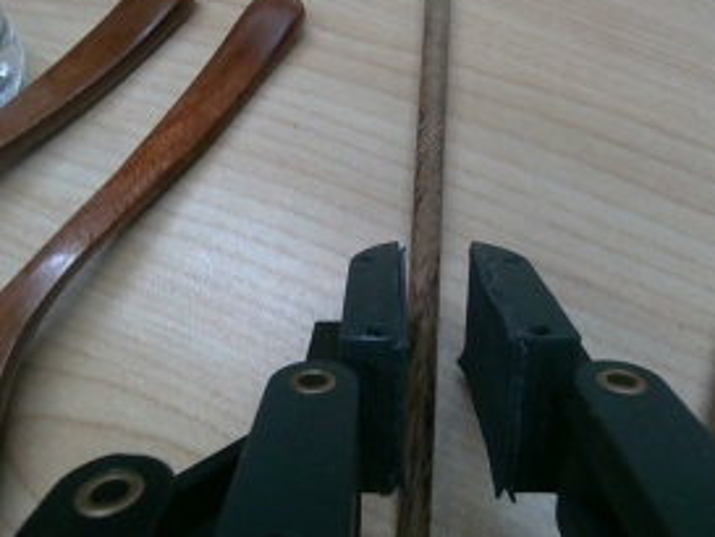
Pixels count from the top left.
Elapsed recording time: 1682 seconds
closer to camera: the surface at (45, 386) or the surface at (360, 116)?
the surface at (45, 386)

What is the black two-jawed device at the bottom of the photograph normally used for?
It is normally used for grasping and holding objects.

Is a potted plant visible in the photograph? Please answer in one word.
No

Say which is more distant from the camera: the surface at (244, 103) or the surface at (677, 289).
the surface at (244, 103)

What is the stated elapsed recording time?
The stated elapsed recording time is 1682 seconds.

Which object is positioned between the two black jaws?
A thin brown wooden stick is positioned between the two black jaws.

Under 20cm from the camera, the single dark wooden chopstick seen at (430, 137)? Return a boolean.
true

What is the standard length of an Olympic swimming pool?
The standard length of an Olympic swimming pool is 50 metres.

